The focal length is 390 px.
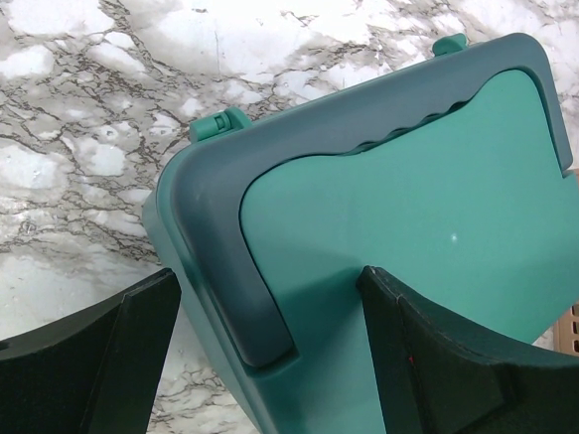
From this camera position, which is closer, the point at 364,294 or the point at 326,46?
the point at 364,294

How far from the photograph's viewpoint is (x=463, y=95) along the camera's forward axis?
0.175 meters

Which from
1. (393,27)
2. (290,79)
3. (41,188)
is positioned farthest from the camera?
(393,27)

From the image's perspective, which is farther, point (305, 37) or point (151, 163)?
point (305, 37)

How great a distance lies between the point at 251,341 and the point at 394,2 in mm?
353

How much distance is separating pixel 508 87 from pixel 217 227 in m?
0.158

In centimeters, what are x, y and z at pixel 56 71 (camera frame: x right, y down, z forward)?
(-14.6, -9.1, 24.3)

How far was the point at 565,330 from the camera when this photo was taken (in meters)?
0.436

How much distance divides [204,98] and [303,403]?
22.1 cm

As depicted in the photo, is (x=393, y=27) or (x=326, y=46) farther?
(x=393, y=27)

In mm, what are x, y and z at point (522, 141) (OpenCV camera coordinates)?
(115, -37, 192)

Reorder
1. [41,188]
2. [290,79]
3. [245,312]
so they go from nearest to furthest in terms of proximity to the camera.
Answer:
1. [245,312]
2. [41,188]
3. [290,79]

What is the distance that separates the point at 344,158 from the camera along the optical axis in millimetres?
147

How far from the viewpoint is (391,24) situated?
1.182 feet

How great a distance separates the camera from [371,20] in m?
0.351

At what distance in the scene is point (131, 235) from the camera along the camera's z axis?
0.844 ft

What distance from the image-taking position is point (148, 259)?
261 millimetres

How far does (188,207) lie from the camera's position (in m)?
0.124

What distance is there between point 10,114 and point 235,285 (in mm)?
200

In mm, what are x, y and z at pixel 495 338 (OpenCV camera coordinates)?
(43, 25, 81)

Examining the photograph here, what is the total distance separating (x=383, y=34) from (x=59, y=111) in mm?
275

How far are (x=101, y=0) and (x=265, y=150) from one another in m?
0.205

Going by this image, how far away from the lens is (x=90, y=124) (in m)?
0.250
